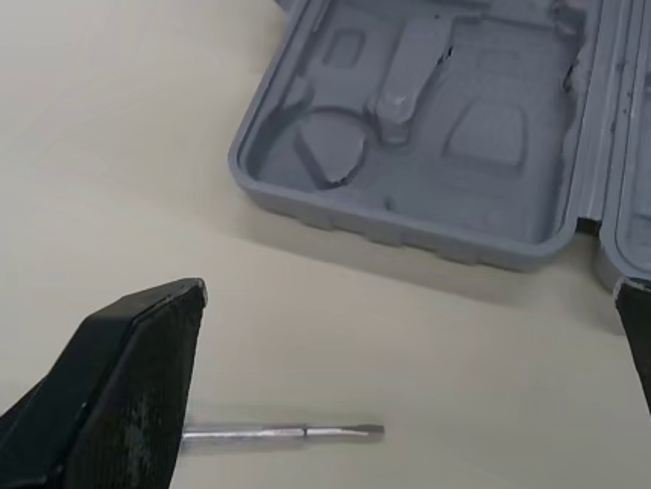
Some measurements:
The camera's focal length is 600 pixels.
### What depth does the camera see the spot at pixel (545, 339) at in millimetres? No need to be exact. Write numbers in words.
one hundred ninety-one millimetres

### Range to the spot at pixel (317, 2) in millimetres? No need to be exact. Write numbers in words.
two hundred forty-four millimetres

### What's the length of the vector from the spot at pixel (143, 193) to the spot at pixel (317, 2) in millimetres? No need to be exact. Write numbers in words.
one hundred five millimetres

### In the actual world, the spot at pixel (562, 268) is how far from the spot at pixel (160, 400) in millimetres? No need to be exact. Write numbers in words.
one hundred fifty-nine millimetres

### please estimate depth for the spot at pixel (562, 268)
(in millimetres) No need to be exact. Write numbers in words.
two hundred one millimetres

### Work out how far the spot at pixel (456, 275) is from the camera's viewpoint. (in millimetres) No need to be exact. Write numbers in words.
two hundred four millimetres

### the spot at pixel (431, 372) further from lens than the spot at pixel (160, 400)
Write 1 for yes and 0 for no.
1

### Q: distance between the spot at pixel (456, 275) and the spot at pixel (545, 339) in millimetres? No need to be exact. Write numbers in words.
thirty-six millimetres

